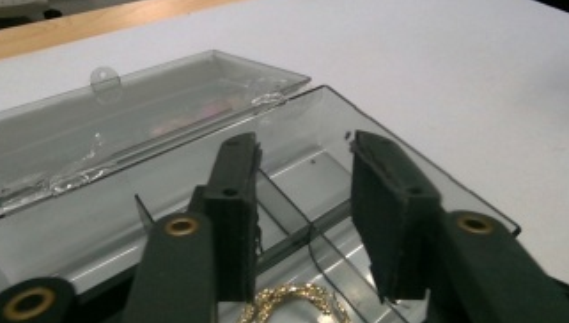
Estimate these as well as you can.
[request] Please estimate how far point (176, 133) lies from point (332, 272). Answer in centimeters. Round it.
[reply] 10
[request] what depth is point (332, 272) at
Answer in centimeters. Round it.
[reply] 18
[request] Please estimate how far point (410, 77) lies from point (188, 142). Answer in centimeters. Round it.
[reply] 22
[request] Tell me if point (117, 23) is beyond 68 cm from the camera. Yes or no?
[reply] No
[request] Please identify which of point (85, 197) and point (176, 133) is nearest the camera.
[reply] point (85, 197)
